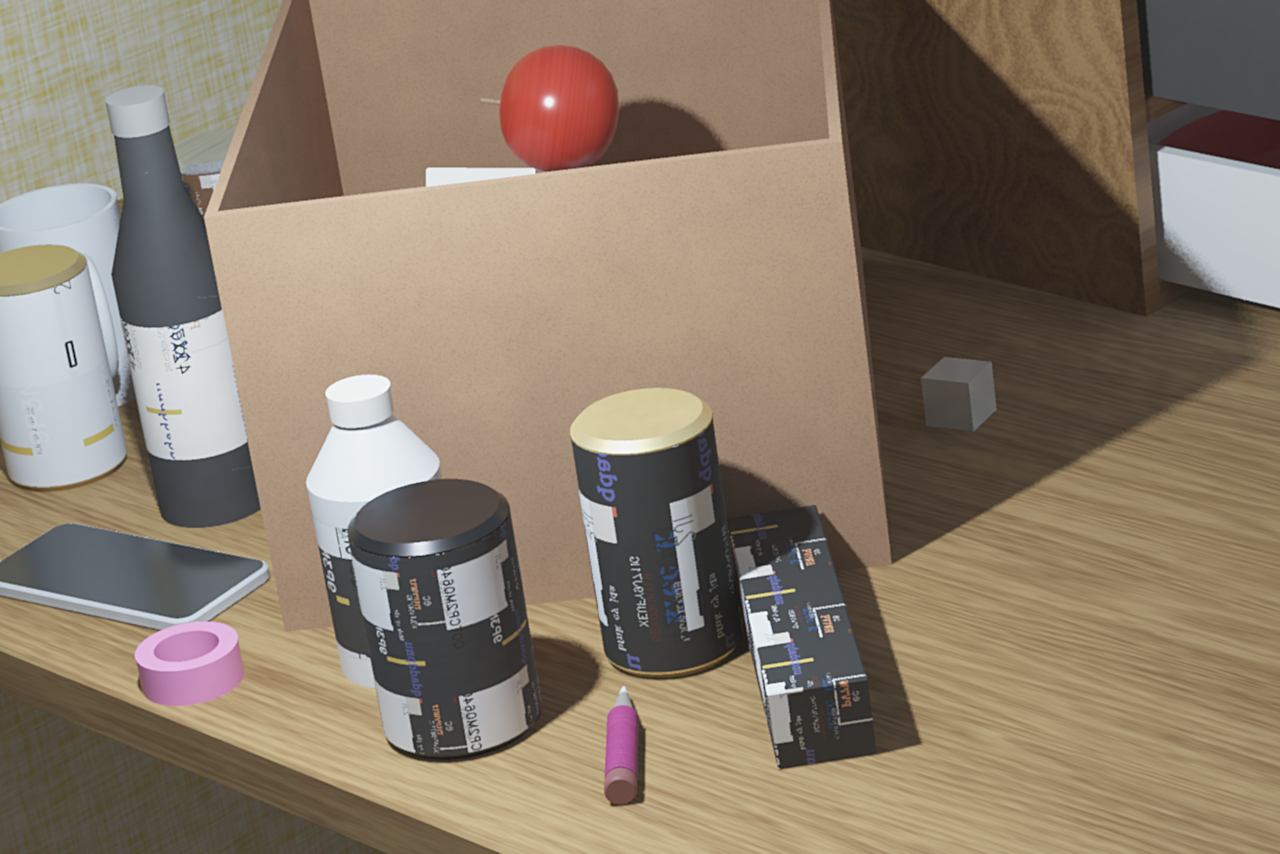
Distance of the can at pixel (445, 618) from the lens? approximately 5.3 feet
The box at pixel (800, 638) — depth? approximately 5.4 feet
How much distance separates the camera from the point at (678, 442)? approximately 5.4 feet
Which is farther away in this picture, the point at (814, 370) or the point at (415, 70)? the point at (415, 70)
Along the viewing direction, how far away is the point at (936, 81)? approximately 6.8 feet
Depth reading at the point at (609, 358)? approximately 5.7 feet
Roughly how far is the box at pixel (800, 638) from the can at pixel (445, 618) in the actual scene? approximately 0.5 feet
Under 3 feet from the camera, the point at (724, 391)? no
